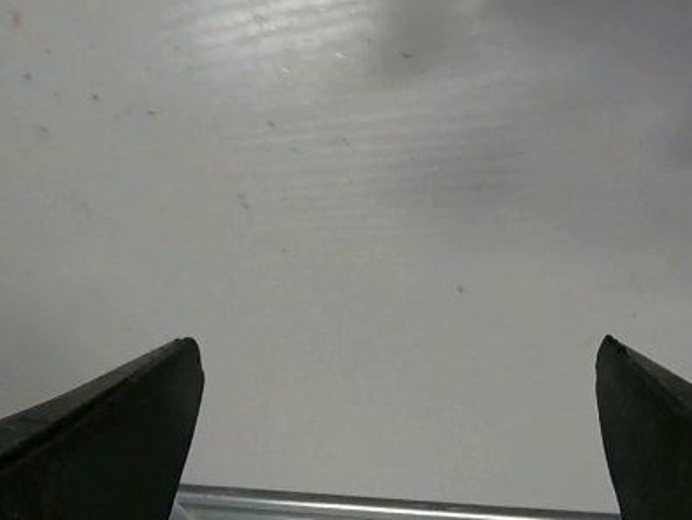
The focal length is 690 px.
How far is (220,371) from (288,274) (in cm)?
7.7

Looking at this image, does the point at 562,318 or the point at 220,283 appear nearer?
the point at 562,318

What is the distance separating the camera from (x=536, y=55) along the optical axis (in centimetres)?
15.8

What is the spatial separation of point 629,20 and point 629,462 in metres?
0.094

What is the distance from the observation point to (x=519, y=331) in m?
0.224

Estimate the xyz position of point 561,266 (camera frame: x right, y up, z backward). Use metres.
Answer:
(0.064, -0.002, -0.200)

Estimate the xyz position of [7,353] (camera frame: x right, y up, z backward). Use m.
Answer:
(-0.158, -0.044, -0.340)

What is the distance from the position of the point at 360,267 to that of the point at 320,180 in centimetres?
3.6

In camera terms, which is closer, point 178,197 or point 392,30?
point 392,30

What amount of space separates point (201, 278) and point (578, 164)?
0.142 m

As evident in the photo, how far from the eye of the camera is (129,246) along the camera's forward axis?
256mm

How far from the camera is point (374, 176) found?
0.651 feet

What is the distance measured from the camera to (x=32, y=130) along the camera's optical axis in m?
0.229

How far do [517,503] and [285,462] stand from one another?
11.1 centimetres

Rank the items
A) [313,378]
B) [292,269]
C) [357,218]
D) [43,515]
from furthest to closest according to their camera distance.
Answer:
[313,378], [292,269], [357,218], [43,515]

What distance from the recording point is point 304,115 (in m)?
0.191

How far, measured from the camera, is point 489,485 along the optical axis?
296 mm

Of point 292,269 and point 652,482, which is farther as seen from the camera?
point 292,269

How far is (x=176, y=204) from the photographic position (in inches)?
9.16

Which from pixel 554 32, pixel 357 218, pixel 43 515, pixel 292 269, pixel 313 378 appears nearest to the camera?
pixel 43 515

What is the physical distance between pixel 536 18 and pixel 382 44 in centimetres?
3.8

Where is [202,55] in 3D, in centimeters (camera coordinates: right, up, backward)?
(-3.8, 5.4, -18.9)

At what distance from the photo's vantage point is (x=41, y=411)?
10.7cm
